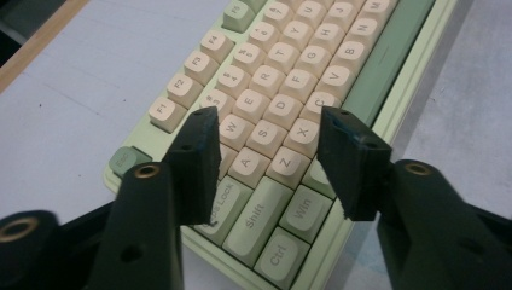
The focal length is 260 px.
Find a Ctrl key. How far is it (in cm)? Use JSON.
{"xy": [281, 257], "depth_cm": 11.5}
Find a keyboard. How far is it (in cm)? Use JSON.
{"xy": [290, 57], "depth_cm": 15.9}
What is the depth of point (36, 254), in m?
0.051
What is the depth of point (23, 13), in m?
1.207
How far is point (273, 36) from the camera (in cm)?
16.7
